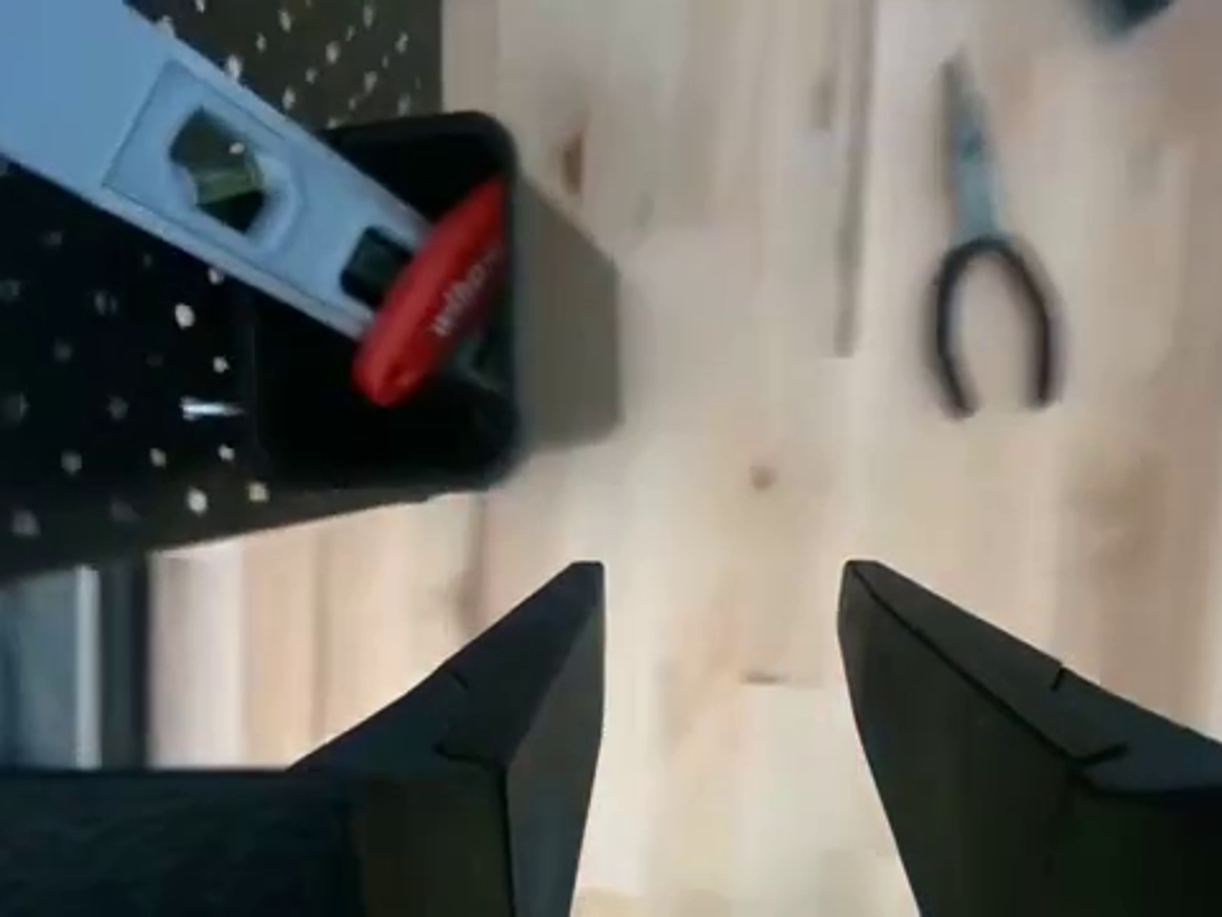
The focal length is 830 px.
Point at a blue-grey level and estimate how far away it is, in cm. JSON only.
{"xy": [146, 128], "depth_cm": 17.5}
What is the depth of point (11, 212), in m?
0.17
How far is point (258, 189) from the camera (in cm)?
20.0
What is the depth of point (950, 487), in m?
0.38
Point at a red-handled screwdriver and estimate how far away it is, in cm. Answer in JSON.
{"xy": [431, 291], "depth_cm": 22.2}
